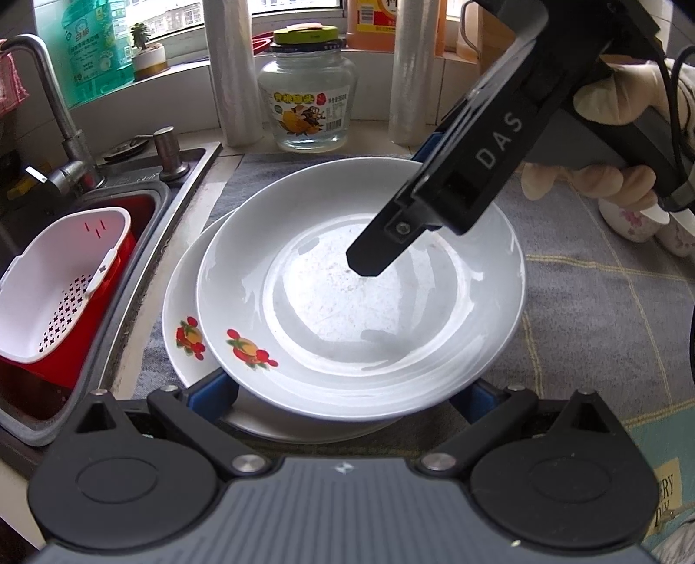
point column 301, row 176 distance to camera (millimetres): 186
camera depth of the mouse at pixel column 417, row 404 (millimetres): not in this picture
